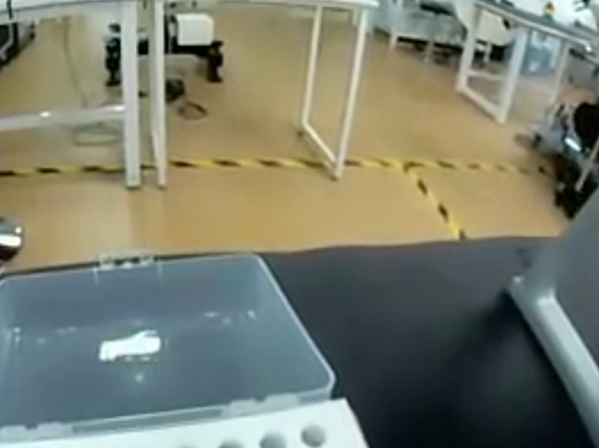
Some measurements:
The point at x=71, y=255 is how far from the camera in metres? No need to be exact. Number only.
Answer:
1.4
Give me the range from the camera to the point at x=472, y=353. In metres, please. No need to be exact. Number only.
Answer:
0.3
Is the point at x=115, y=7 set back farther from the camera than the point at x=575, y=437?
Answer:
Yes.
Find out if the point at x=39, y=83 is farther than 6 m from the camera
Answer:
No.
